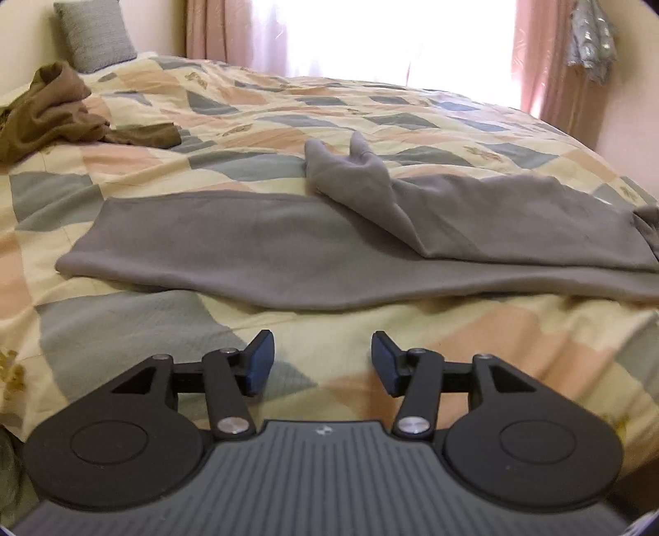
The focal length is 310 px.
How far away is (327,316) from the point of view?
18.8 centimetres

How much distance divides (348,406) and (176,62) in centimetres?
97.0

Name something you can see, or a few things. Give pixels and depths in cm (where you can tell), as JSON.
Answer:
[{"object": "crumpled brown garment", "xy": [49, 111]}, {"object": "patchwork bedspread", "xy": [231, 120], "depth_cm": 58.3}, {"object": "grey pillow", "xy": [95, 32]}, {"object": "grey garment", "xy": [255, 251], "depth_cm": 22.5}]

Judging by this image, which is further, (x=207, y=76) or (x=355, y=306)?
(x=207, y=76)

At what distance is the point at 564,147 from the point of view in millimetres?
558

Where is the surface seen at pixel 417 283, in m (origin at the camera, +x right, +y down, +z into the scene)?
(0.062, 0.014, 0.204)

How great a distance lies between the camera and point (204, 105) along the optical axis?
66.9cm

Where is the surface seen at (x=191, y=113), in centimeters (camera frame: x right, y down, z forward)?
(-32.1, -35.7, 61.9)

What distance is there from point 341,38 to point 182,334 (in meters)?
1.941

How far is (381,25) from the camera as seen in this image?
1.420 metres

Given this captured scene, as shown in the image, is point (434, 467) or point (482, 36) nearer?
point (434, 467)

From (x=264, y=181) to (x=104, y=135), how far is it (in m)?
0.308

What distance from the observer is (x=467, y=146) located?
509 millimetres

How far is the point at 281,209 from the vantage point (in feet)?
0.837

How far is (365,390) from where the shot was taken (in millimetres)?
147

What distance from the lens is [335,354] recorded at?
163 millimetres

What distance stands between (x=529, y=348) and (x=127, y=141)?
0.595 metres
